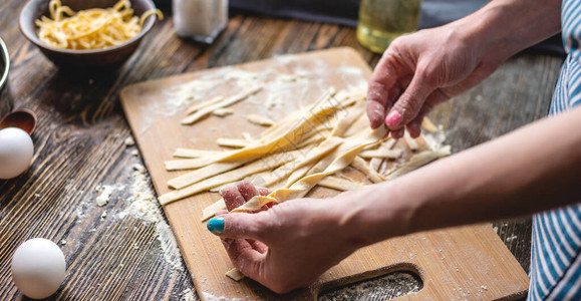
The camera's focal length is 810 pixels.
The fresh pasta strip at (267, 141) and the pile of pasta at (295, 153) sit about 30 millimeters from each other.
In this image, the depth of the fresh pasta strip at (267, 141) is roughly 795 millimeters.
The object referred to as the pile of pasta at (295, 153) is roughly 277 millimeters long.
